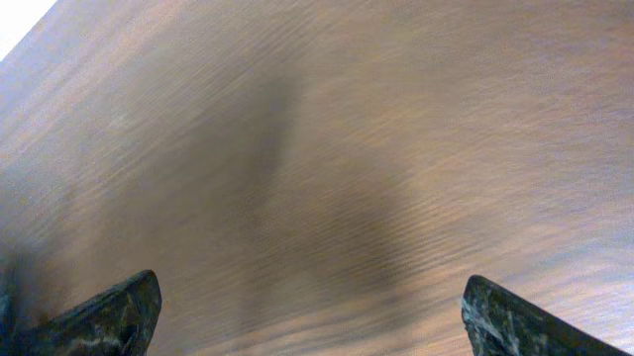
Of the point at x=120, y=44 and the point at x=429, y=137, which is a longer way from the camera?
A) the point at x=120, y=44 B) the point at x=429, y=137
A)
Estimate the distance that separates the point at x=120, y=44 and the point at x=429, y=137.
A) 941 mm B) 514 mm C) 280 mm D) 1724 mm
C)
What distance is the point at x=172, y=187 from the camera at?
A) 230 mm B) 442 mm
A)
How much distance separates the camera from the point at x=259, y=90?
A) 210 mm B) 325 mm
A)
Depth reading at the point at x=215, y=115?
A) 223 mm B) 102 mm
A)
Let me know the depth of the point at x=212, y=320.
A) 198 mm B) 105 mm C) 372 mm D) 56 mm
A)
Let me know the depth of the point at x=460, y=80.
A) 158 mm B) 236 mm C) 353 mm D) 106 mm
A)
